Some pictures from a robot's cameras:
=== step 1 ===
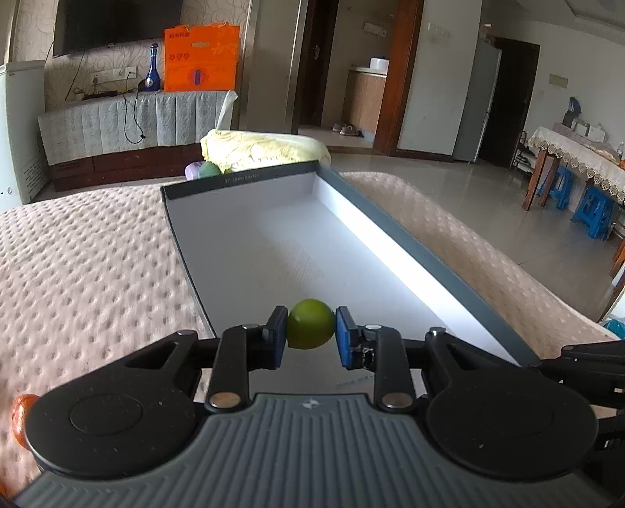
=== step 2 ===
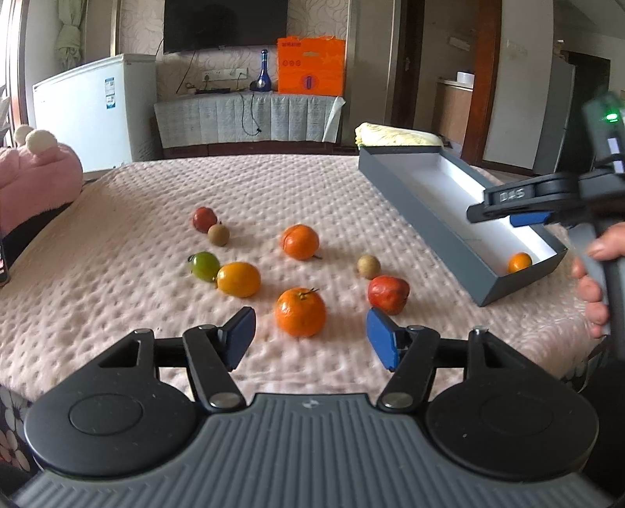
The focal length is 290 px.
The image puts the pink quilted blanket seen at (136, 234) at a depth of 13.1 in.
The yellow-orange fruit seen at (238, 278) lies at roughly 9.8 in from the camera.
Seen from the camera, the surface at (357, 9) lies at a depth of 64.8 in.
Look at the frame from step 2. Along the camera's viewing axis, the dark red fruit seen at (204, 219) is 13.3 in out.
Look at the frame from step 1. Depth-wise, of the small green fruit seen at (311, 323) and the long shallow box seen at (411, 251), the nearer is the small green fruit.
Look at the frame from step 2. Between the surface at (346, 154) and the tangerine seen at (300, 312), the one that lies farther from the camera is the surface at (346, 154).
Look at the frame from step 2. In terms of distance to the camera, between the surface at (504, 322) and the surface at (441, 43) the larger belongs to the surface at (441, 43).
